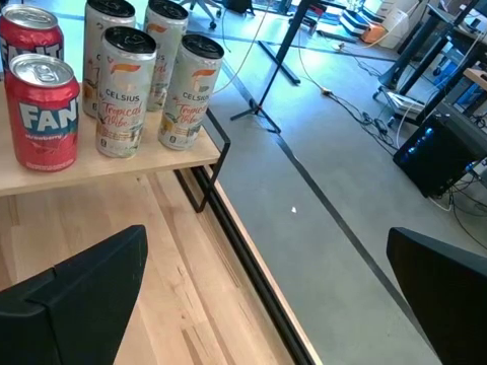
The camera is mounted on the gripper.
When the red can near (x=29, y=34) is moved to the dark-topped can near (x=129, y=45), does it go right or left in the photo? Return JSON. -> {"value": "right"}
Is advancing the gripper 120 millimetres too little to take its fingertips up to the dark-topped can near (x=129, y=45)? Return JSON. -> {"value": true}
